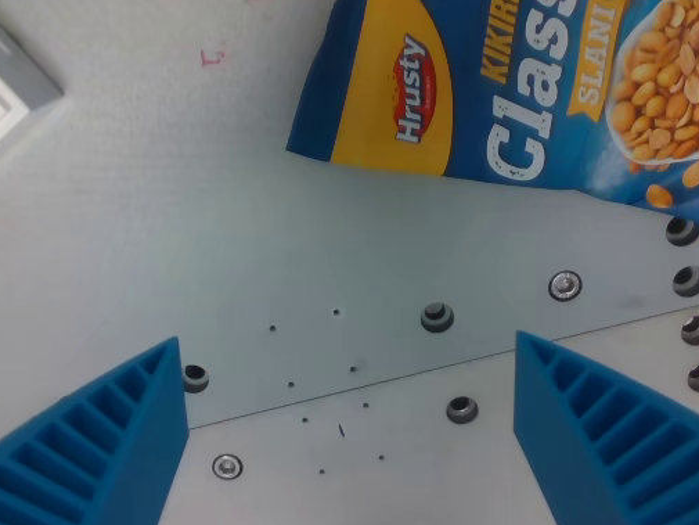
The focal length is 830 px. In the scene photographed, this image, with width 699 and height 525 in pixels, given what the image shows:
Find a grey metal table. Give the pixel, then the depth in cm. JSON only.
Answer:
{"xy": [172, 216], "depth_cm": 42.7}

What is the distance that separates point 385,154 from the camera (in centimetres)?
38.3

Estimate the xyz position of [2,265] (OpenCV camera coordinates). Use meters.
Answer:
(-0.179, 0.002, 0.433)

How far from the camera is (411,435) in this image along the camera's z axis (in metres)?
0.472

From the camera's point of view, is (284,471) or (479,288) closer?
(479,288)

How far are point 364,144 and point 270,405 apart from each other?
0.164m

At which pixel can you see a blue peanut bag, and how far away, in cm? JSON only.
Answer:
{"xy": [543, 71], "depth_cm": 37.5}

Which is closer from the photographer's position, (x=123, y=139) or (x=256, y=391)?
(x=123, y=139)

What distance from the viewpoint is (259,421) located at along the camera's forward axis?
46.7 cm

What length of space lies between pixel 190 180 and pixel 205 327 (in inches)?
3.17

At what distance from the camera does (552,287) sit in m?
0.444

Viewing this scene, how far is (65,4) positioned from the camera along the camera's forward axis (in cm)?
39.1

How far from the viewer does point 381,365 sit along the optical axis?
457mm

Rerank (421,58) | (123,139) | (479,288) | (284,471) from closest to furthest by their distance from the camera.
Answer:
(421,58)
(123,139)
(479,288)
(284,471)

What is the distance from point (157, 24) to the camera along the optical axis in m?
0.395

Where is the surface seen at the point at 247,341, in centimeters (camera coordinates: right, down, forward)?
(-5.5, 4.3, 45.0)

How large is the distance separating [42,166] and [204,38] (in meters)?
0.104

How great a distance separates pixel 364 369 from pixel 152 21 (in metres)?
0.207

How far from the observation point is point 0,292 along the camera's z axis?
17.28 inches
